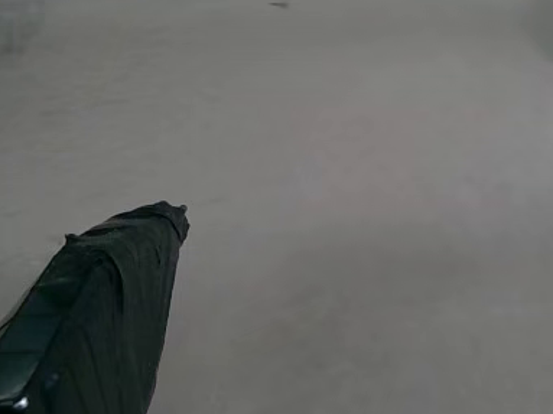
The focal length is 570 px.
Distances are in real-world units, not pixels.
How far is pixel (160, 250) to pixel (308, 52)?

160 mm.

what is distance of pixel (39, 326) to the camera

64 mm.

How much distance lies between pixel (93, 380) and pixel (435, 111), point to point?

168 mm.

